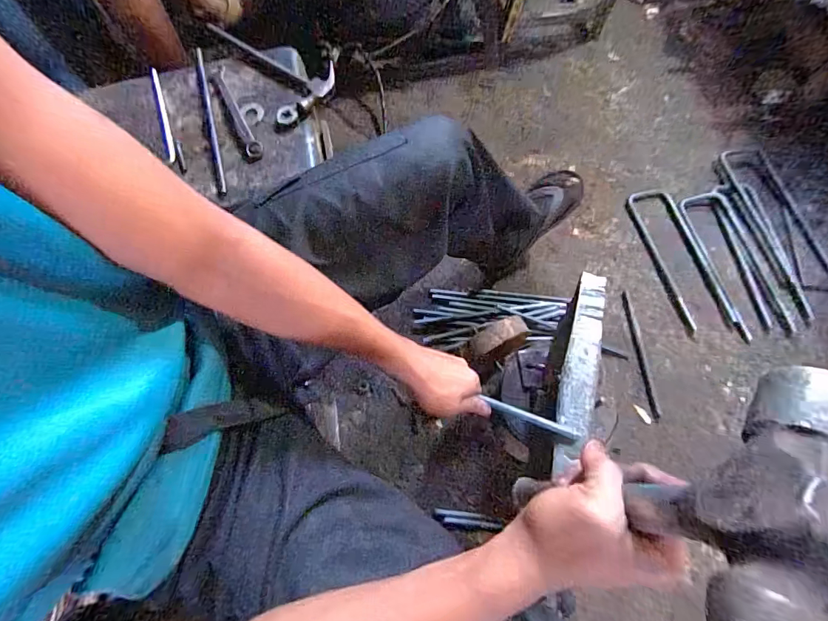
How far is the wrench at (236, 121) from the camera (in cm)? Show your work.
Edges: (215, 69), (257, 161)
Physical span across the line of sight ≈ 17.1 cm
Span in pixels = √((257 - 215)² + (161 - 69)²) = 101 px
Focal length ≈ 410 px
Distance = focal length · physical span / span in pixels = 410 · 17.1 / 101 = 69.4 cm
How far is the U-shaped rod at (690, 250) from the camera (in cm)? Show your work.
Edges: (650, 190), (731, 331)
Physical span across the line of sight ≈ 39.6 cm
Span in pixels = √((731 - 650)² + (331 - 190)²) = 163 px
Distance = focal length · physical span / span in pixels = 410 · 39.6 / 163 = 99.6 cm
